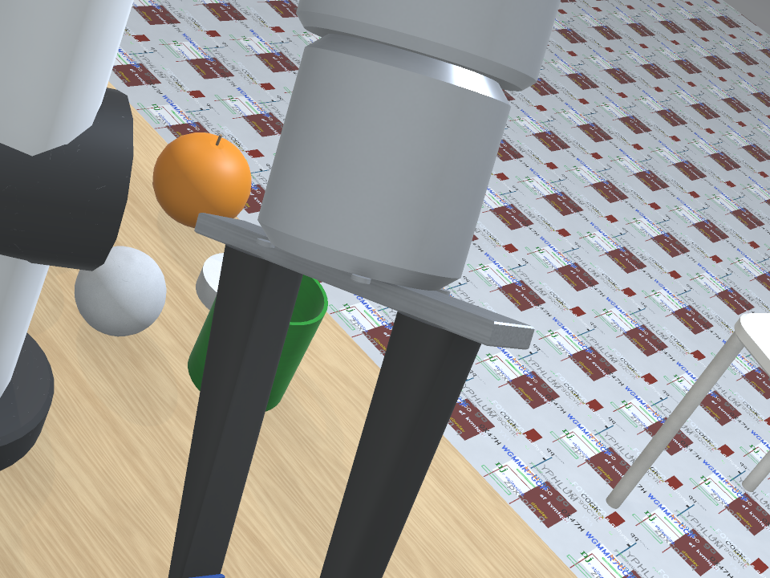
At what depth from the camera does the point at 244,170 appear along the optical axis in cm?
107.3

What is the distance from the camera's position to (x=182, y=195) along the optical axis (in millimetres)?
1051

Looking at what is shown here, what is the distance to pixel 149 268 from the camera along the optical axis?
928 mm

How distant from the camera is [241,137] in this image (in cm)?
278.5

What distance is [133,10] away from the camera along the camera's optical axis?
3020 mm

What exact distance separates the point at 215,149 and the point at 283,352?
0.744ft

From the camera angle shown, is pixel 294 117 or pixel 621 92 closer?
pixel 294 117

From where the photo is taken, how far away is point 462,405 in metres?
2.386

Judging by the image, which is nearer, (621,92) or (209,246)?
(209,246)

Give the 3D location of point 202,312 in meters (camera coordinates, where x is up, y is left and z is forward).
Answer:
(-0.019, 0.146, 1.018)

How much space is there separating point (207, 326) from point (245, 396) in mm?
590

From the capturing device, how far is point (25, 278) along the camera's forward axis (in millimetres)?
744

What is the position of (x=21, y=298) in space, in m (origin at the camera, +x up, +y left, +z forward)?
(-0.005, 0.215, 0.754)

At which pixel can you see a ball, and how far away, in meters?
[121, 293], 0.912 meters

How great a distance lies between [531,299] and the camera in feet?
9.093

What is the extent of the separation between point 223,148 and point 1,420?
0.349 meters

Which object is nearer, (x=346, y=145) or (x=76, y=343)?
(x=346, y=145)

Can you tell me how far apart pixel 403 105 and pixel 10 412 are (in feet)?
1.883
